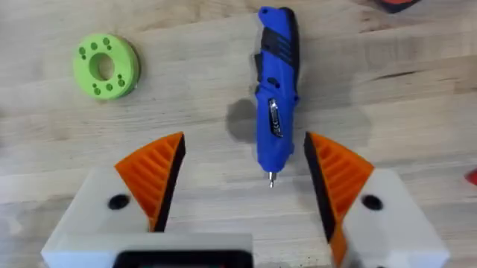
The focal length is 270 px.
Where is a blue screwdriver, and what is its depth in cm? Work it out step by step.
Position in the image: (277, 59)
Endpoints: (256, 97), (297, 97)
Apparent span = 297 - 256 = 41 px
Real span ~ 5.1 cm
Distance from the camera = focal length * real span / apparent span = 270 * 5.1 / 41 = 33.6 cm
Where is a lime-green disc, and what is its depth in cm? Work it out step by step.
Position in the image: (98, 45)
Endpoints: (74, 67), (139, 67)
Apparent span = 139 - 74 = 65 px
Real span ~ 8.9 cm
Distance from the camera = focal length * real span / apparent span = 270 * 8.9 / 65 = 37.0 cm
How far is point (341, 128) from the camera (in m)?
0.367
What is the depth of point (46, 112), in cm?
41.1
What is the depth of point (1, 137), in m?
0.426
